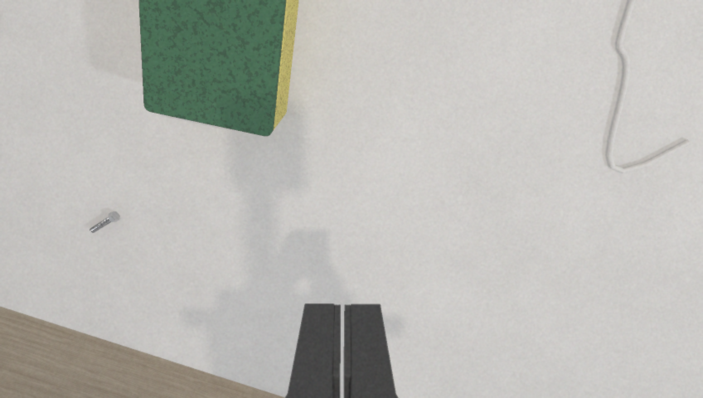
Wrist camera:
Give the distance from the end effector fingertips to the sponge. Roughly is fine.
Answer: 146 mm
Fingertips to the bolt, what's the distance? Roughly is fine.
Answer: 240 mm
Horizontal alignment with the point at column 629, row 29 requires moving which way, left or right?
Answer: Right
